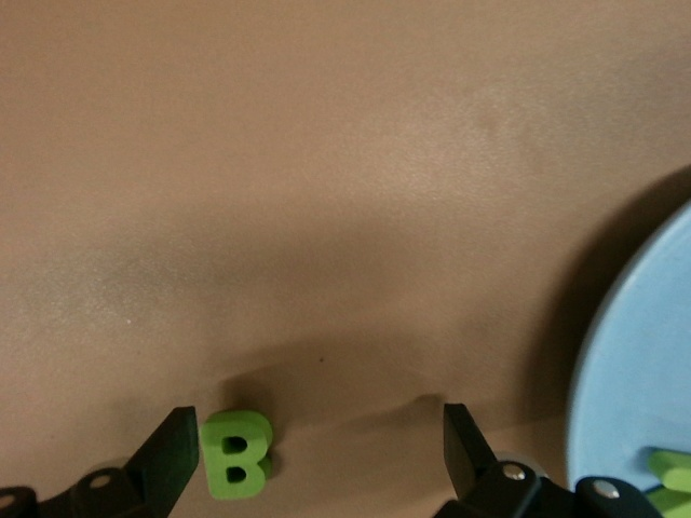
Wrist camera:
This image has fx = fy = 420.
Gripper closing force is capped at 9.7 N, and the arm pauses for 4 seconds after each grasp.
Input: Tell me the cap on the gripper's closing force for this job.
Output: 9.7 N
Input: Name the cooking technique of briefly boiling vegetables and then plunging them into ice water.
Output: Blanching
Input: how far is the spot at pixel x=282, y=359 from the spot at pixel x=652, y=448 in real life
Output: 14.0 centimeters.
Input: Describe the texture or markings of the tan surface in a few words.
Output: Mostly smooth, with a tiny dark speck
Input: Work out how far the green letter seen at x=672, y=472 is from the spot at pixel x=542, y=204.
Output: 10.5 centimeters.
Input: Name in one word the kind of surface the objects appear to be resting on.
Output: Tabletop
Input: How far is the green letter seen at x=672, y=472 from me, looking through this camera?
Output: 14.6 centimeters.
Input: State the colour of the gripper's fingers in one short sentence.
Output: The gripper's fingers are black.
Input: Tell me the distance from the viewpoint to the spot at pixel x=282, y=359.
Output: 15.8 centimeters.
